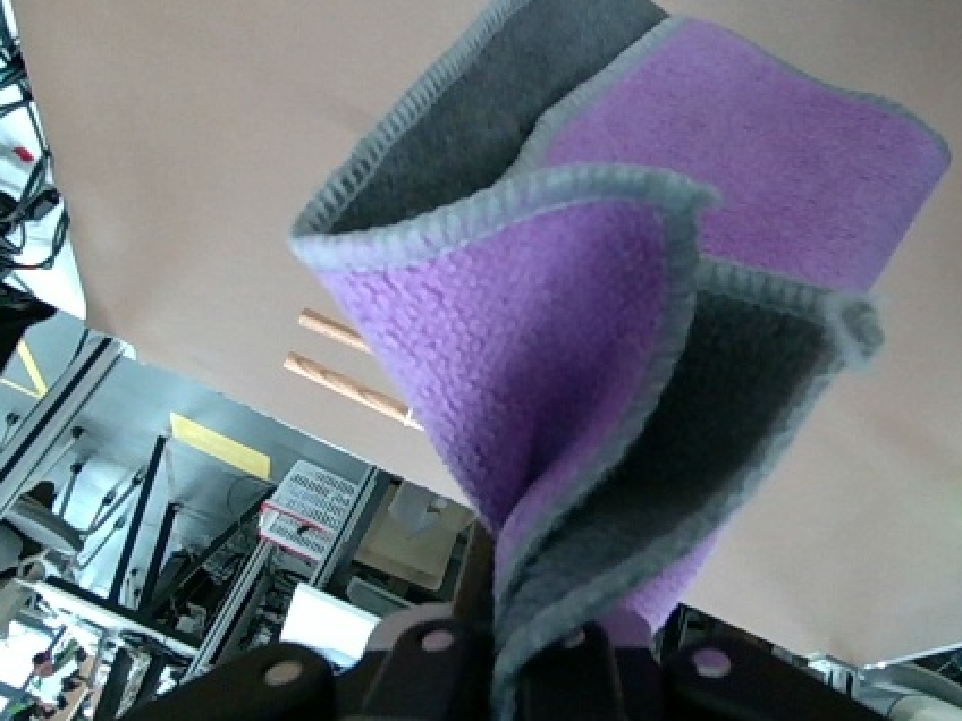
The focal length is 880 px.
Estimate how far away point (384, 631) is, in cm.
12.3
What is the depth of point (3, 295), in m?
1.216
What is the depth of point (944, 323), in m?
0.683
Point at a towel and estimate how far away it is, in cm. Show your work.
Position in the image: (606, 243)
Edges: (356, 150), (768, 470)
Span in the image = √((768 − 356)² + (470 − 150)²) = 522 px
Actual span ≈ 7.9 cm
Depth = focal length × actual span ÷ span in the image = 880 × 7.9 ÷ 522 = 13.3 cm
